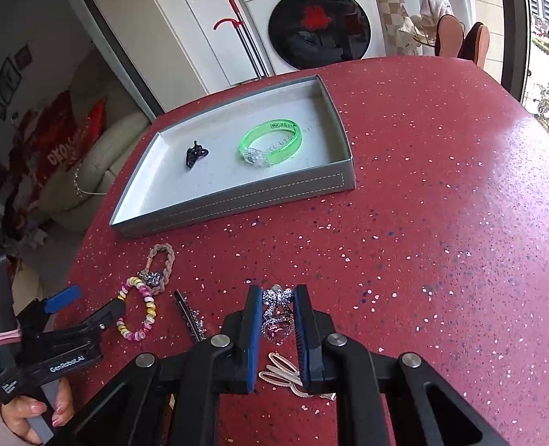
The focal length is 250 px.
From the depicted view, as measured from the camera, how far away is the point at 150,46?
766 millimetres

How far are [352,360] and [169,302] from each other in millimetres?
200

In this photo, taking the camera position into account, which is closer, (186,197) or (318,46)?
(186,197)

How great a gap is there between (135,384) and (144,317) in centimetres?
19.5

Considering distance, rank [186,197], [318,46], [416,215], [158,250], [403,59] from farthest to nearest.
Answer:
1. [318,46]
2. [403,59]
3. [186,197]
4. [158,250]
5. [416,215]

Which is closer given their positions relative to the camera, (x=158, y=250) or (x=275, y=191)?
(x=275, y=191)

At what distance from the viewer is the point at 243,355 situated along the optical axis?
67mm

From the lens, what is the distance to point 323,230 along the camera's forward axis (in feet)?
0.672

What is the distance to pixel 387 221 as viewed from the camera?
0.189 metres

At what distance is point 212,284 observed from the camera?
21.0 cm

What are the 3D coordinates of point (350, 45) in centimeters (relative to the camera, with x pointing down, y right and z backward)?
(-88.6, 37.5, -94.8)

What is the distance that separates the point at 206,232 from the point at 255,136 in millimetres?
143

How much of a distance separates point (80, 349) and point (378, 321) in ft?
0.749

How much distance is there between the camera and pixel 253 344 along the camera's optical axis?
0.239ft

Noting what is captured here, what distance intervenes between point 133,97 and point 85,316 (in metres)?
1.176

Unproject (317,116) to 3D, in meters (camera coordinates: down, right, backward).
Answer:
(-0.140, 0.056, -0.300)

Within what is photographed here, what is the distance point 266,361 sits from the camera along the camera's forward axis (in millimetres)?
157

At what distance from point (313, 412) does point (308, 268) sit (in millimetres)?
109

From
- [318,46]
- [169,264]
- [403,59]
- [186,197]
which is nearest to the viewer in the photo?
[169,264]

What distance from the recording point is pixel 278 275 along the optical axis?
0.195 m

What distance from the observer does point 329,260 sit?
187 millimetres

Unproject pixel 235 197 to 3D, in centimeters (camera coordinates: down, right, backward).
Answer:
(-2.4, -3.6, -22.6)
